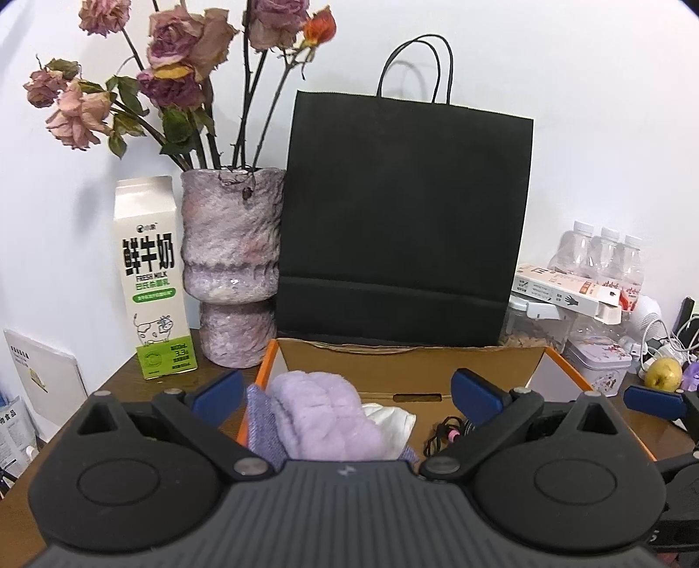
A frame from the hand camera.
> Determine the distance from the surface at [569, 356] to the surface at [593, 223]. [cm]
About 21.4 cm apart.
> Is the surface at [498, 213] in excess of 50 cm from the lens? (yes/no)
no
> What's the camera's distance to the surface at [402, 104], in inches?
The depth is 11.2 in.
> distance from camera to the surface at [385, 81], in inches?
Looks like 14.3 in.
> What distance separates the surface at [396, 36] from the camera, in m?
Roughly 0.336 m.
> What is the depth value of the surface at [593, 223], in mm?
I'd estimate 397 mm.
